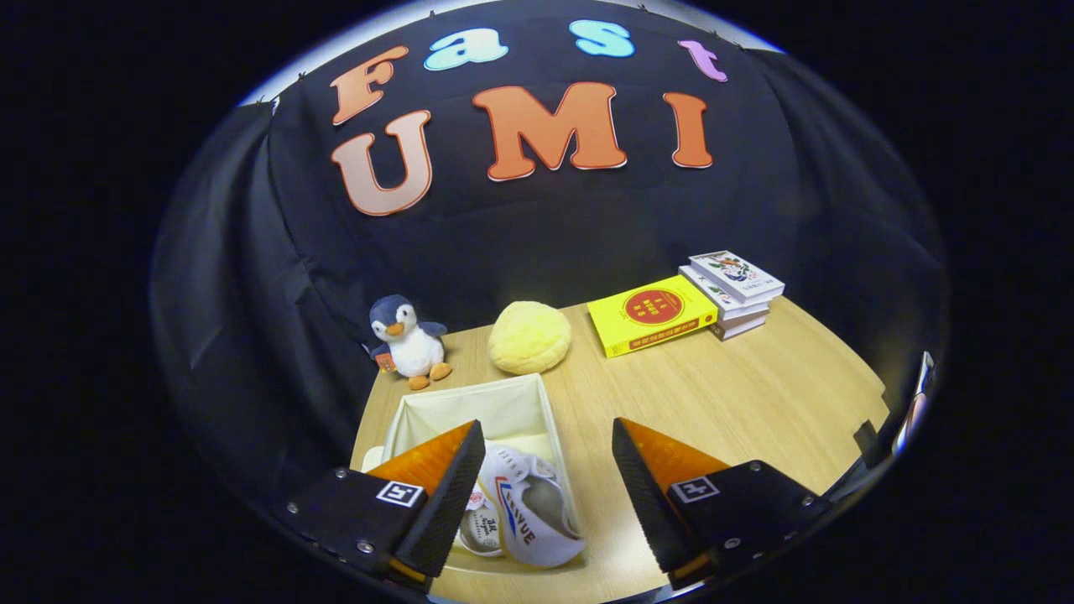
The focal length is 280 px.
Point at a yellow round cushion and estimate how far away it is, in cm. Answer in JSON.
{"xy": [529, 337], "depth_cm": 48.8}
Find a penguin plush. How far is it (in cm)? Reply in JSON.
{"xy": [409, 340], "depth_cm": 51.3}
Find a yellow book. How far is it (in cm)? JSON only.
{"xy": [653, 314], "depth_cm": 56.2}
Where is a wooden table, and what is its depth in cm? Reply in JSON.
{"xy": [754, 394], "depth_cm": 37.6}
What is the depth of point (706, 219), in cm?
70.2
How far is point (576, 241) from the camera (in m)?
0.710
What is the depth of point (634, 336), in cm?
52.7
